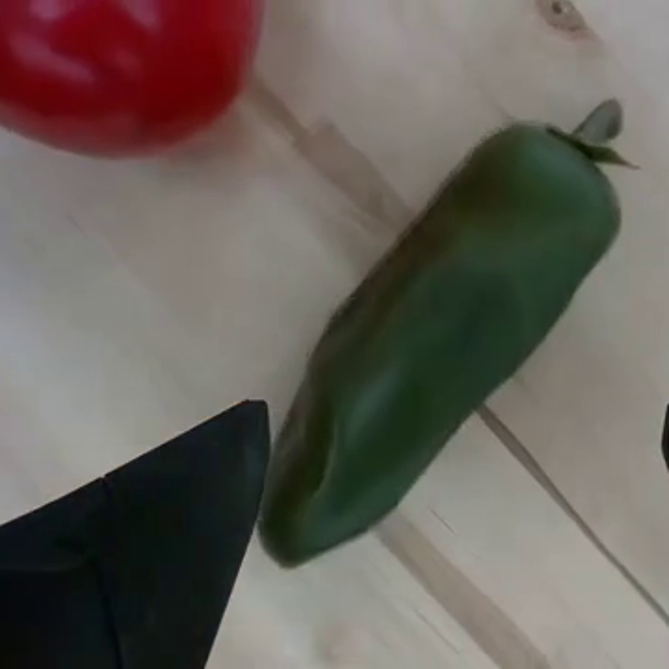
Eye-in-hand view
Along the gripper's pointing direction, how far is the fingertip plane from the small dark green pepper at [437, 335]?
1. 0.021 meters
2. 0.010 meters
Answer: 1
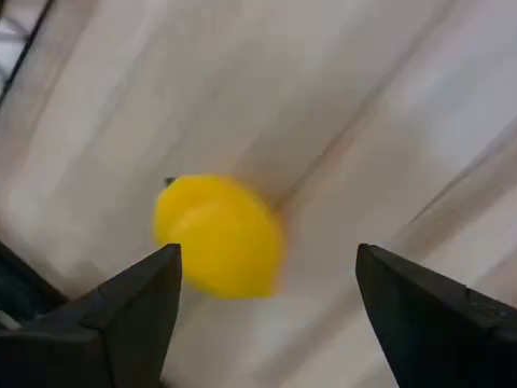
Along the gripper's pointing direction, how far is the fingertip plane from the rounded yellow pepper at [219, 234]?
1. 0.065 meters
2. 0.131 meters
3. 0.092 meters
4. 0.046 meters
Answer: 4
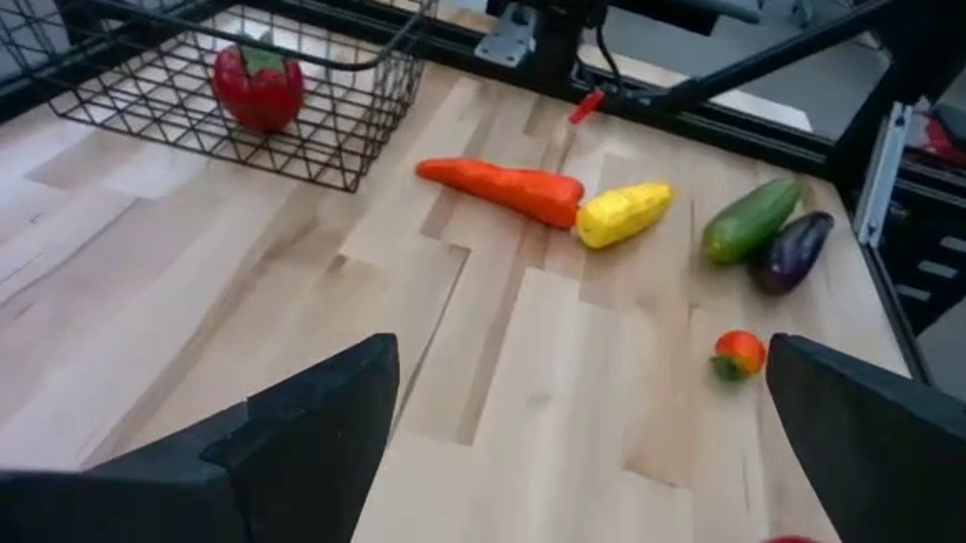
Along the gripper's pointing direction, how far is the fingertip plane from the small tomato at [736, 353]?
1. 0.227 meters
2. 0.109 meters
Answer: 1
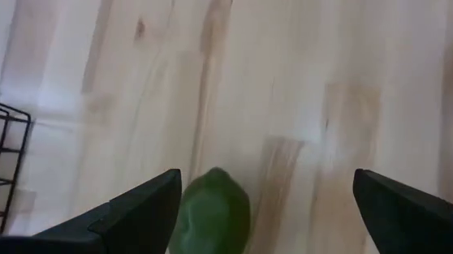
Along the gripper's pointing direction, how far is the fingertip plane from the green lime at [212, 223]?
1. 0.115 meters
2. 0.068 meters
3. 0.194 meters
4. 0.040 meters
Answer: 4
